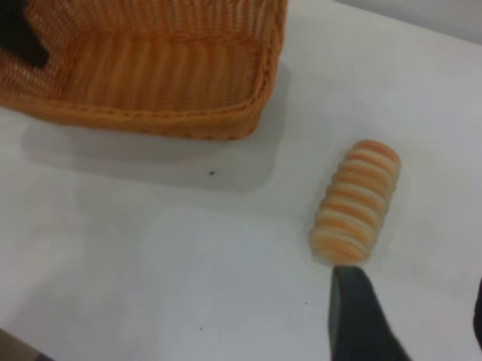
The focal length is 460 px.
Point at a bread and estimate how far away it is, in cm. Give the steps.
Position in the image: (350, 214)
Opposite edges: (326, 192), (385, 213)
Apparent size = sqrt((385 - 326)^2 + (213 - 192)^2) = 63 px
Real size: about 6.2 cm
Depth = focal length * real size / apparent size = 460 * 6.2 / 63 = 45.3 cm
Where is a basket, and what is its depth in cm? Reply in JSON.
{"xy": [175, 68], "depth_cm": 59.6}
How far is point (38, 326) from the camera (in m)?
0.450
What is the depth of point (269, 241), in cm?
48.6
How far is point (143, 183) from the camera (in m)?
0.527
